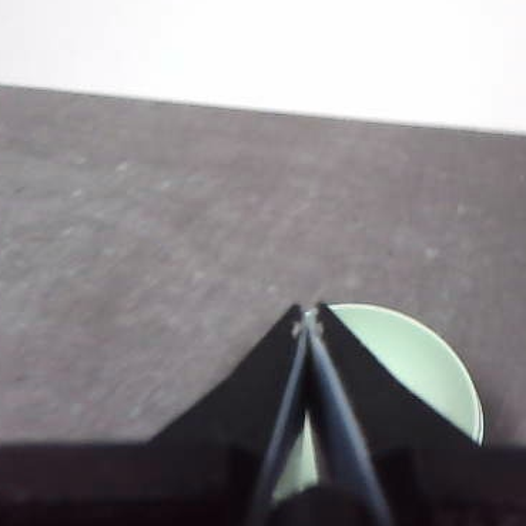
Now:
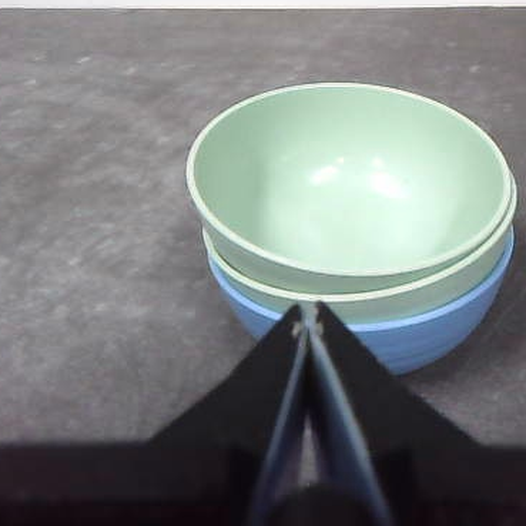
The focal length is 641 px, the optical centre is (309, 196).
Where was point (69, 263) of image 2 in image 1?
[132, 412]
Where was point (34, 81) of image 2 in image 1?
[80, 192]
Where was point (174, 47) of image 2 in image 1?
[201, 157]
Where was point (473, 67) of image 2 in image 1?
[461, 207]
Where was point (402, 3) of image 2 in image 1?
[402, 118]
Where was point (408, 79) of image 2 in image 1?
[405, 216]
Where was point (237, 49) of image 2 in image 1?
[256, 164]
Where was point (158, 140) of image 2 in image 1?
[195, 275]
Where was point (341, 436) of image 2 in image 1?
on the gripper
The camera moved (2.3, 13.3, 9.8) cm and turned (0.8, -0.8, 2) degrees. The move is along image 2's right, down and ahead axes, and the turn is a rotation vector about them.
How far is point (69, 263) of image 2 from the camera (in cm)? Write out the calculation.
Match in image 1: (132, 412)
Lens distortion: small
With the camera's turn undone = (132, 412) rotated by (-0.8, 0.8, -2) degrees = (149, 427)
Disparity in y = 427 - 263 = 164 px
Pixels from centre = 427 - 196 = 231 px
Depth = (focal length · move down - pixels from centre · move ahead) / disparity = (641 · 13.3 - 231 · 9.8) / 164 = (8525.3 - 2263.8) / 164 = 6261.5 / 164 = 38.2 cm
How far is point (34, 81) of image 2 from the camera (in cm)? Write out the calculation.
Match in image 1: (80, 192)
Lens distortion: small
With the camera's turn undone = (80, 192) rotated by (-0.8, 0.8, -2) degrees = (90, 209)
Disparity in y = 209 - 81 = 128 px
Pixels from centre = 209 - 196 = 13 px
Depth = (focal length · move down - pixels from centre · move ahead) / disparity = (641 · 13.3 - 13 · 9.8) / 128 = (8525.3 - 127.4) / 128 = 8397.9 / 128 = 65.6 cm
